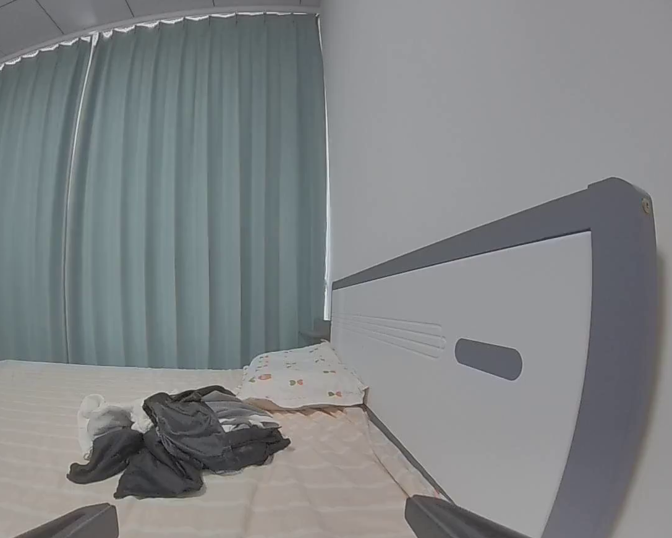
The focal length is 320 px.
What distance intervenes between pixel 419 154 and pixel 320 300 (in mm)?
1371

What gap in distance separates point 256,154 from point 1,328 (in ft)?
7.256

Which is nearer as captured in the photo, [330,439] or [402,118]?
[330,439]

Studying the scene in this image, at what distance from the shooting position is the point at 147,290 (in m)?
1.762

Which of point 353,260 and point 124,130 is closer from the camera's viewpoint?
point 353,260

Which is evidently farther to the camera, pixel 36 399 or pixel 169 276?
pixel 169 276

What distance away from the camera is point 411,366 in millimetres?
677

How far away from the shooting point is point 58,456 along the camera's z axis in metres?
0.432

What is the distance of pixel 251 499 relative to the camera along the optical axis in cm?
43.0

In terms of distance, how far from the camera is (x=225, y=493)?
17.17 inches

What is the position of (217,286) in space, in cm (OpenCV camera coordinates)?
(-71.0, 9.1, 186.6)

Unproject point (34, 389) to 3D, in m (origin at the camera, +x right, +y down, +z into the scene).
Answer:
(-1.153, 0.416, 0.818)

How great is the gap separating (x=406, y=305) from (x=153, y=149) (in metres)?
1.945

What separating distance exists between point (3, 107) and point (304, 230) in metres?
2.662

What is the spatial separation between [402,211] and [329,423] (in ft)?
1.967

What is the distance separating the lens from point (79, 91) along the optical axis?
1.792 meters

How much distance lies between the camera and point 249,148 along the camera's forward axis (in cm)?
200.5

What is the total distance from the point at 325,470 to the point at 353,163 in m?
1.184

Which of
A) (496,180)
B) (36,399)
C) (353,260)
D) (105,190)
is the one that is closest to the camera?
(496,180)

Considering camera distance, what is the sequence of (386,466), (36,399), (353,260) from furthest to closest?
(353,260) > (36,399) > (386,466)

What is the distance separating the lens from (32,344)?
152.1cm

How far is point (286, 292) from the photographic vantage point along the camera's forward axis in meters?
1.970

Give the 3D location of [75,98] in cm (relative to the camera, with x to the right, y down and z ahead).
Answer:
(-176.7, -139.1, 178.0)
